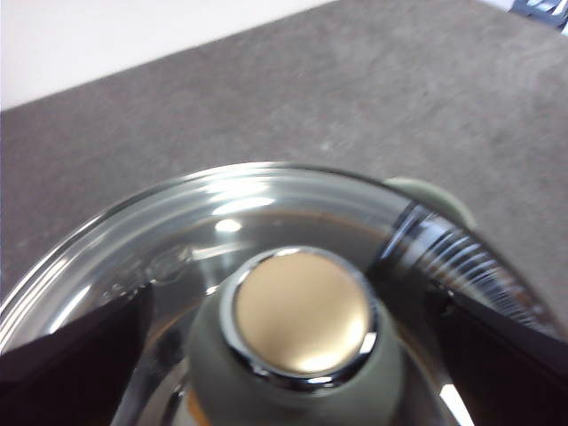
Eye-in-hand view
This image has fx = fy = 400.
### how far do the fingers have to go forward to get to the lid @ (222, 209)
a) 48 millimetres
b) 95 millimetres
b) 95 millimetres

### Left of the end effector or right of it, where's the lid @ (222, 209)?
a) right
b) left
b) left

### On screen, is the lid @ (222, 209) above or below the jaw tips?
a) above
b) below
a) above

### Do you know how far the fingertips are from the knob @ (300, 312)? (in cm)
1.4 centimetres.

